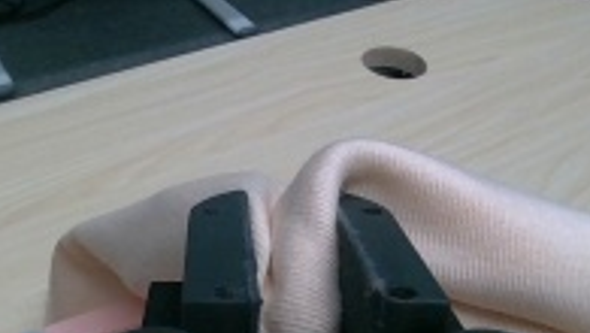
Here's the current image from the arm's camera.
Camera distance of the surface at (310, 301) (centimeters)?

9.1

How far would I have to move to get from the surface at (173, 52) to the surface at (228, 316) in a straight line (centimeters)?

193.1

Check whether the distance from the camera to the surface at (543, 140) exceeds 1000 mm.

no

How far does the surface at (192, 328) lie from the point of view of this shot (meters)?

0.075

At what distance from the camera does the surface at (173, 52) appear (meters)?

1.941

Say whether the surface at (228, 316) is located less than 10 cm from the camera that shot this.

yes

